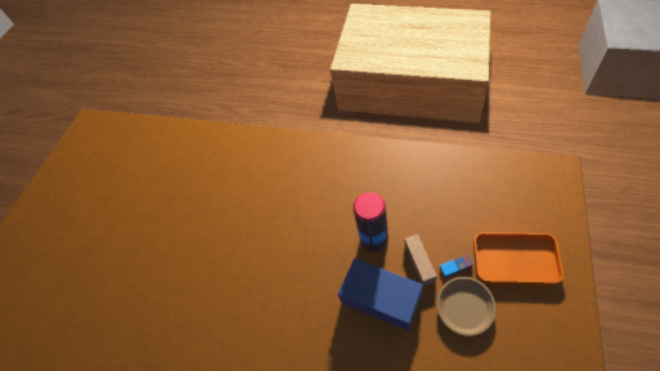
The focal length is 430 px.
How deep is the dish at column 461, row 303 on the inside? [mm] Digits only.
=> 13
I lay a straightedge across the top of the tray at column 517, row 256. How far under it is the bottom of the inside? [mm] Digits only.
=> 17
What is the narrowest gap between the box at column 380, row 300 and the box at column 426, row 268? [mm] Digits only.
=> 12
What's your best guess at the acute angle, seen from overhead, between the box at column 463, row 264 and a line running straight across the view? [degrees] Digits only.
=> 17
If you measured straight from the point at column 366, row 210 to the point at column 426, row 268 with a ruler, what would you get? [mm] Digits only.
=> 154
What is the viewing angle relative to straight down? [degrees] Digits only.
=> 32
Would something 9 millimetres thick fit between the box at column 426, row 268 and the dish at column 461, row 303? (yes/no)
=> yes
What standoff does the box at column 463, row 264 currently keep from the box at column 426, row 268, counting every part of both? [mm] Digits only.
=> 16
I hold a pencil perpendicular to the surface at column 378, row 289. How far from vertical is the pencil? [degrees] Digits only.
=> 0
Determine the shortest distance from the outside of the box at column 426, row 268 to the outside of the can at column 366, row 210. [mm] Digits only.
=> 30
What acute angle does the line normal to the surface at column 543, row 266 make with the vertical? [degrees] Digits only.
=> 0
